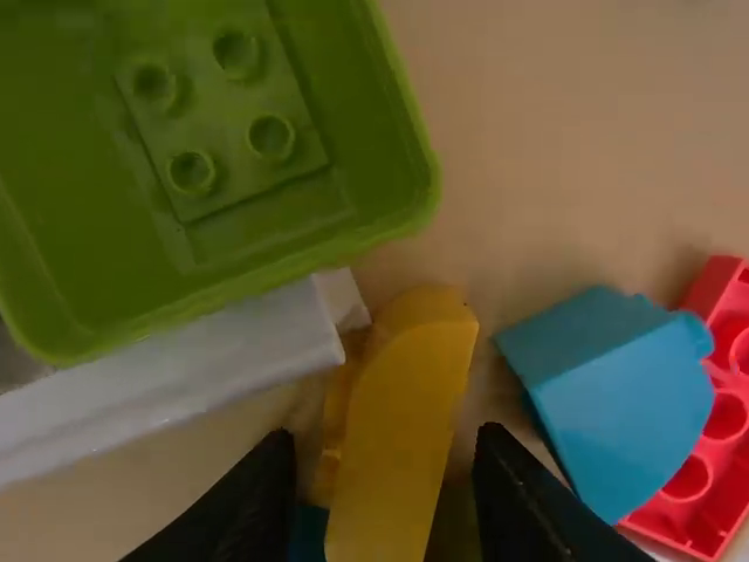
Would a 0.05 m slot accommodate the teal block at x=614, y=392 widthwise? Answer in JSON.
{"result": true}
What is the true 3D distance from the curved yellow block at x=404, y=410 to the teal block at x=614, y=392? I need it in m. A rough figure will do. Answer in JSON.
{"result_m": 0.04}
